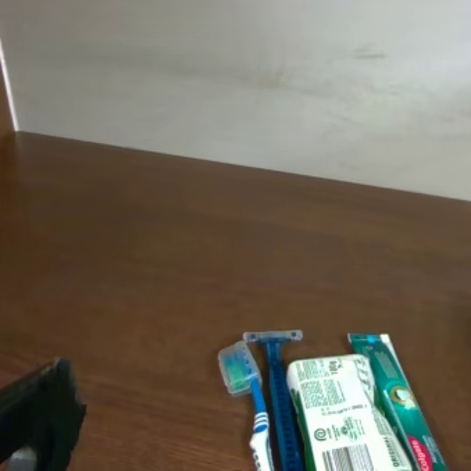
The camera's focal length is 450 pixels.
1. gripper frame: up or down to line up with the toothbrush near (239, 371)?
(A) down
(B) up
(A) down
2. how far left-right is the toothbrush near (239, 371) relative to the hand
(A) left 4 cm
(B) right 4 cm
(A) left 4 cm
